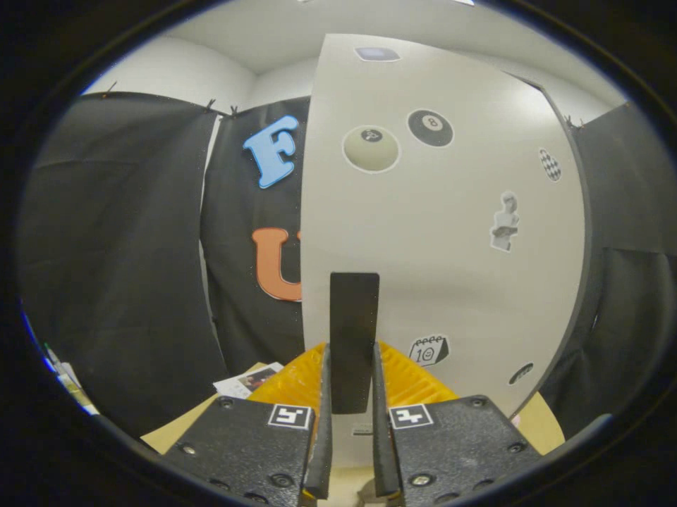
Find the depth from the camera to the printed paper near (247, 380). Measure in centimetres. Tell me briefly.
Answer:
Roughly 67 centimeters from the viewpoint.
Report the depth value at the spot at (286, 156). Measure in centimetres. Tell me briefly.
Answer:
The camera is 93 centimeters from the spot at (286, 156).
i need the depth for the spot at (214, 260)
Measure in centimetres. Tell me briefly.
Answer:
Around 100 centimeters.
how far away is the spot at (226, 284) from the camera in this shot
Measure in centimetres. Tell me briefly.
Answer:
Roughly 99 centimeters.
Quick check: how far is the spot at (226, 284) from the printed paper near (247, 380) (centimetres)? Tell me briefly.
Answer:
The distance is about 52 centimeters.
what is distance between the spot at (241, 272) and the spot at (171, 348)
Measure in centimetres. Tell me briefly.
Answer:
58 centimeters
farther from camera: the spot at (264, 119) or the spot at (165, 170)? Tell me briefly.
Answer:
I think the spot at (264, 119).
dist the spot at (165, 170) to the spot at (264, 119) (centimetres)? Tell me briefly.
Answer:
Around 57 centimeters, point to point.
